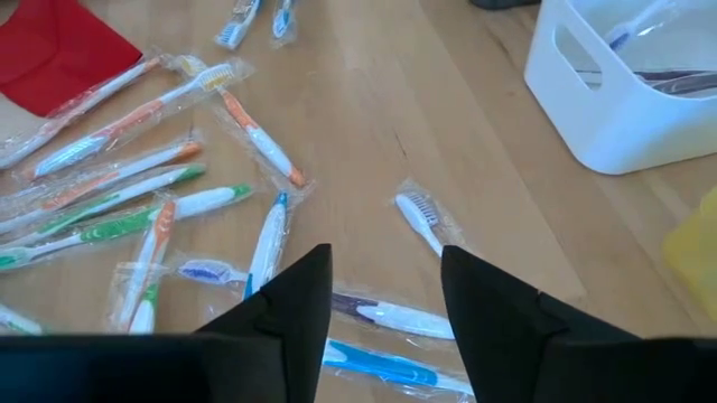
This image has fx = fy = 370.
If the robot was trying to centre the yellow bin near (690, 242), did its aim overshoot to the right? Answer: No.
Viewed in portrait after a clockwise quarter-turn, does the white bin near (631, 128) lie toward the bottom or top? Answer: Bottom.
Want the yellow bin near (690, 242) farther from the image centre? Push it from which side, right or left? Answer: Left.
